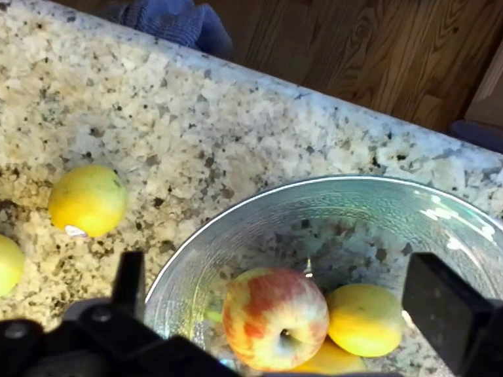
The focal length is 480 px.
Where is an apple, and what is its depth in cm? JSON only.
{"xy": [273, 304], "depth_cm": 35.3}
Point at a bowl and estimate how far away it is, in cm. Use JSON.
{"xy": [337, 228], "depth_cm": 40.7}
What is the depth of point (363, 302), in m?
0.373
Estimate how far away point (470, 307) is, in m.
0.126
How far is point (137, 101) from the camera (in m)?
0.398
